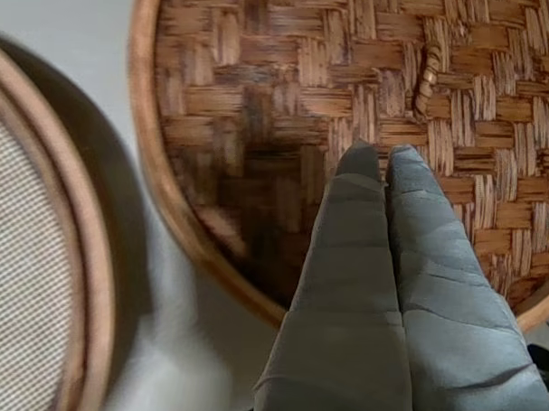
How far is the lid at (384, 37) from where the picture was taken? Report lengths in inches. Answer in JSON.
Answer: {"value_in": 10.8}
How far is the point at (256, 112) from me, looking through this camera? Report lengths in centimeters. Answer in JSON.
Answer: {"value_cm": 25.9}
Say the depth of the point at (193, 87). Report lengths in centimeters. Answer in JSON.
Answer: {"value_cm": 25.3}
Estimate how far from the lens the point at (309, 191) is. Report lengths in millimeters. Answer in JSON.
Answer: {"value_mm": 262}
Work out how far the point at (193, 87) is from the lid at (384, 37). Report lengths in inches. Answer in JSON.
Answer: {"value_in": 3.7}
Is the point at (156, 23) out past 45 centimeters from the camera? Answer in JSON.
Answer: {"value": false}
